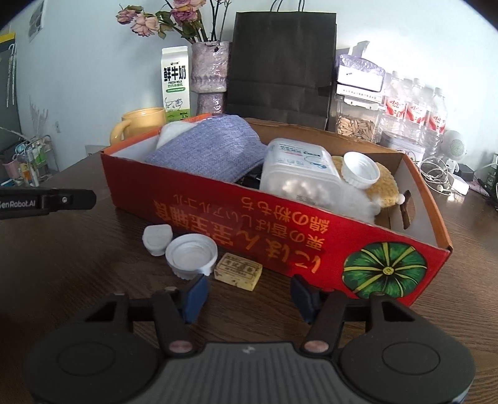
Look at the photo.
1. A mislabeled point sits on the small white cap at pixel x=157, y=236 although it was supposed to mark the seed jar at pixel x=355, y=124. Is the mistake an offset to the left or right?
left
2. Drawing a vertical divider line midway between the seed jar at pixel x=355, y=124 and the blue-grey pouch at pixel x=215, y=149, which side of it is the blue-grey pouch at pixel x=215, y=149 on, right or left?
left
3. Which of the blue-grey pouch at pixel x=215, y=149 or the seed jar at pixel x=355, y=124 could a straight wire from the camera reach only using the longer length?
the seed jar
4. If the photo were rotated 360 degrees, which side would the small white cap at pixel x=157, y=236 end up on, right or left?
left
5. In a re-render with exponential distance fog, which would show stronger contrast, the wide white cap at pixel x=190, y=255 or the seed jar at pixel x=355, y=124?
the wide white cap
